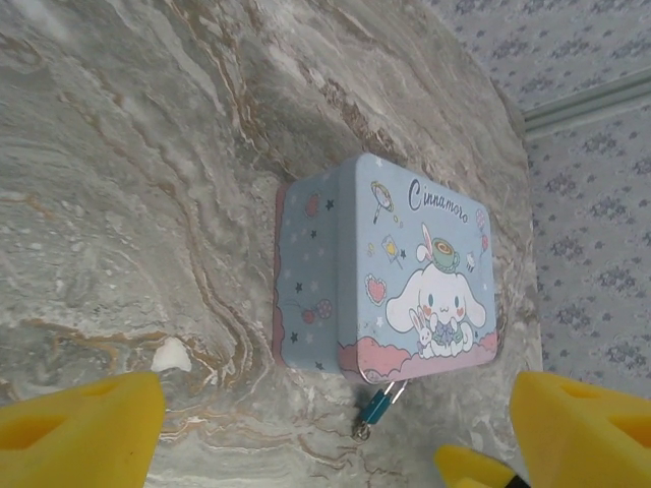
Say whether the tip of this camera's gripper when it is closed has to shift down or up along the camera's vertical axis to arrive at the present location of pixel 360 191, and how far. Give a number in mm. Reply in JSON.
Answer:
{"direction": "up", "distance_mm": 64}

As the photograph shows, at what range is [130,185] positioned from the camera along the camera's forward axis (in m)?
0.205

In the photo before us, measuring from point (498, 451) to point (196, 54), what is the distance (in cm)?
51.2

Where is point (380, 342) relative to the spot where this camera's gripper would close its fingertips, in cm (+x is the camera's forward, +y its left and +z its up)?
(12.4, -2.9, -1.9)

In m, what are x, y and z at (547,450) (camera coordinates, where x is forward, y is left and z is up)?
(0.078, -0.045, -0.041)

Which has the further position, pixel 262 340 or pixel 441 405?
pixel 441 405

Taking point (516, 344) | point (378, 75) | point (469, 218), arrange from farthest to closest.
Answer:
1. point (516, 344)
2. point (378, 75)
3. point (469, 218)

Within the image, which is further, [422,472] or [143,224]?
[422,472]

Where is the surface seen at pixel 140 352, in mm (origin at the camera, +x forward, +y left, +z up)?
(201, 92, -55)

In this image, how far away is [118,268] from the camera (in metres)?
0.197

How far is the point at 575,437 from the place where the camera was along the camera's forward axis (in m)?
0.070

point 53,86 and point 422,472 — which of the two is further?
point 422,472

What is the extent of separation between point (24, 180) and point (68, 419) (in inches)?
5.80

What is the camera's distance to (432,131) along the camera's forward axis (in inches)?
17.76

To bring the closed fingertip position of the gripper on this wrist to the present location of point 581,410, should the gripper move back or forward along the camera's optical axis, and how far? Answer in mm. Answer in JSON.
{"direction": "back", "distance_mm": 23}

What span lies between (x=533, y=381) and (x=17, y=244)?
0.197 meters

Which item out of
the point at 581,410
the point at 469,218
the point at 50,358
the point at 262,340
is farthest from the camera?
the point at 469,218

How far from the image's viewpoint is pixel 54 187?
0.181m

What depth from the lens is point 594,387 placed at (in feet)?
0.261

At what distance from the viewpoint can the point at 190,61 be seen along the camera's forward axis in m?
0.239

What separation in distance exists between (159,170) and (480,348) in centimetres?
25.3

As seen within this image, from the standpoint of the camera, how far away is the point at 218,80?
9.88 inches

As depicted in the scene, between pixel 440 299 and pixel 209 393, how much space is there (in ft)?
0.518

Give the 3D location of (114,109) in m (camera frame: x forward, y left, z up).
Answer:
(0.204, 0.108, 0.069)

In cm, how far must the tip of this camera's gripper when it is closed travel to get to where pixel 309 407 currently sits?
20.0

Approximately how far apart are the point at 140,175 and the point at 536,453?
0.206m

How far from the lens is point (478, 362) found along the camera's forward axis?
0.963 feet
